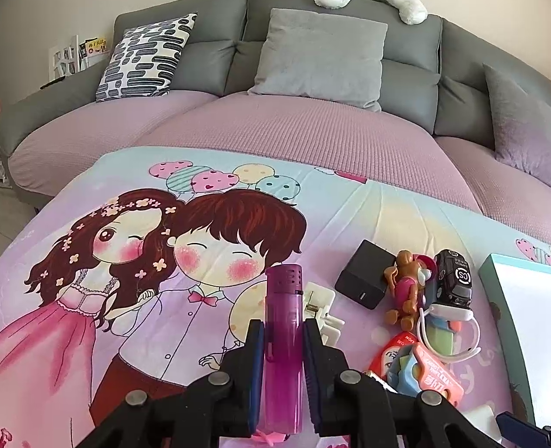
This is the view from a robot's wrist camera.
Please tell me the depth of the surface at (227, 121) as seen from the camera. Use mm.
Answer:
around 569 millimeters
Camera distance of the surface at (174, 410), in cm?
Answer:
around 5.9 centimeters
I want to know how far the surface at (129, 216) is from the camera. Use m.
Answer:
around 0.281 meters
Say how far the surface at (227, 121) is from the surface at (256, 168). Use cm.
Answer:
around 25.4 centimeters
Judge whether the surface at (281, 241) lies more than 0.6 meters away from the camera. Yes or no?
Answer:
no
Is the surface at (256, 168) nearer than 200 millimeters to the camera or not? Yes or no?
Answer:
no
